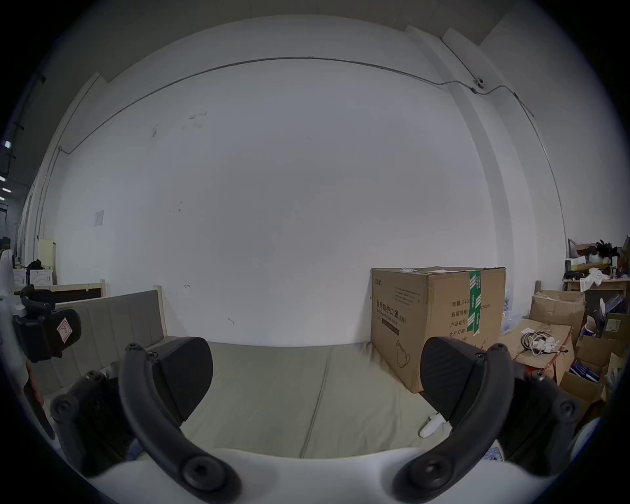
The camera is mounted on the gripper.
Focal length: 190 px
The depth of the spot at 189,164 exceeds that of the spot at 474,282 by fifty-seven centimetres.
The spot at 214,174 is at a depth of one hundred fifteen centimetres.
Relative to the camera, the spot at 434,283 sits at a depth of fifty-seven centimetres.
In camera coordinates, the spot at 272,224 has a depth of one hundred sixteen centimetres.
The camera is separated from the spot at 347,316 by one hundred sixteen centimetres.
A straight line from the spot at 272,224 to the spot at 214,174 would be sixty centimetres long.
